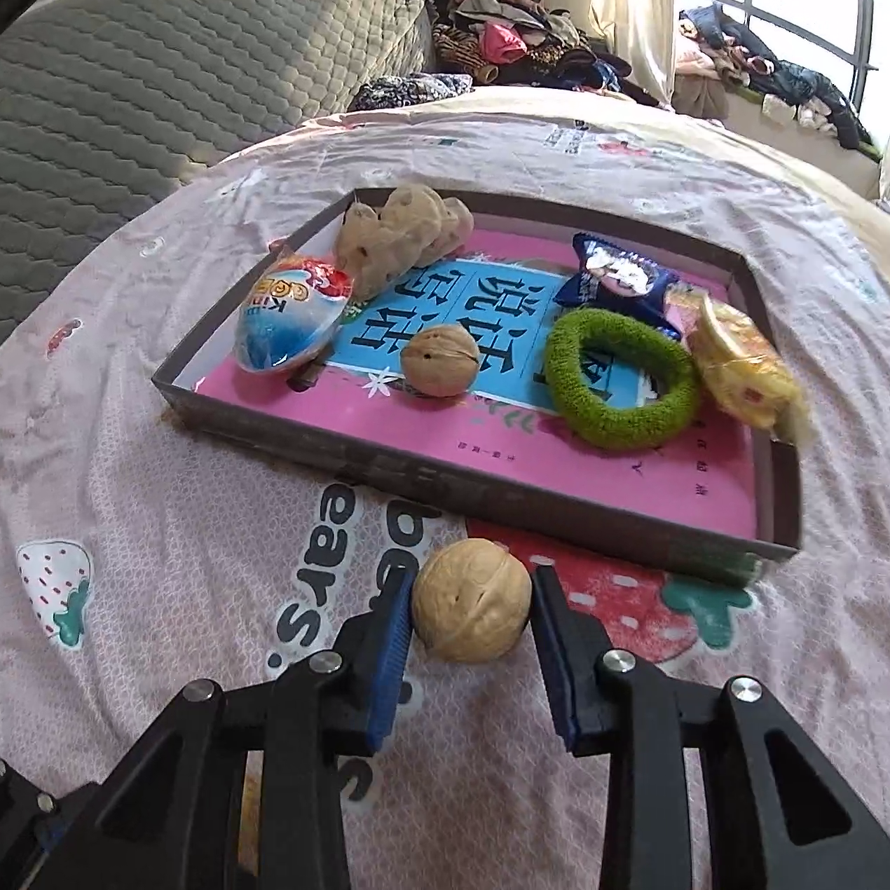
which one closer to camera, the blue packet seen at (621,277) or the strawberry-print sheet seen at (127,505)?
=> strawberry-print sheet
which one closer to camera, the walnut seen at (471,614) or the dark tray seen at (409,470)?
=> walnut
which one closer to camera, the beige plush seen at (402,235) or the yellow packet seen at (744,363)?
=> yellow packet
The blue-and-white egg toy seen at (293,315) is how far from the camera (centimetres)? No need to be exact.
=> 18
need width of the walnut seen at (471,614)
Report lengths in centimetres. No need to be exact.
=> 3
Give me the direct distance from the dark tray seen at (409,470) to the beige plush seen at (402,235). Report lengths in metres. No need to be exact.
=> 0.15
